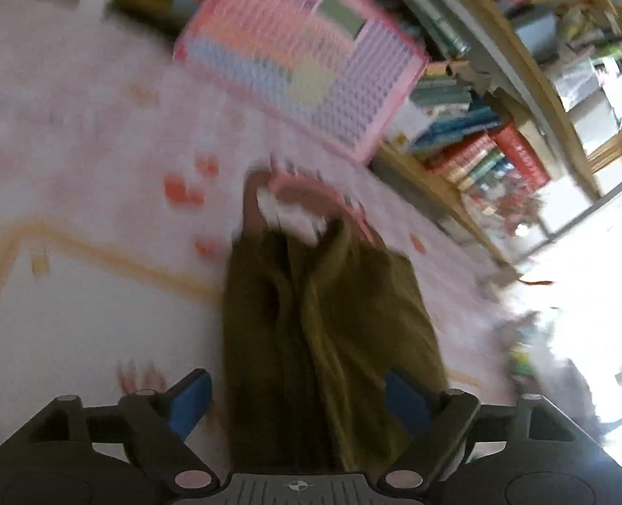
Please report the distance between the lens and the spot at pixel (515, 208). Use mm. 655 mm.
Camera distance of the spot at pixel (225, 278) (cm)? 23.3 cm.
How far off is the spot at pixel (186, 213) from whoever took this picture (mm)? 243 mm.
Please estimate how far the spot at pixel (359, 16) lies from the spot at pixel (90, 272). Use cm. 45.4 cm.
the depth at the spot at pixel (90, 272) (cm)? 16.9 cm.
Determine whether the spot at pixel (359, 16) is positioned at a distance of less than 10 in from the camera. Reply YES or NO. NO.
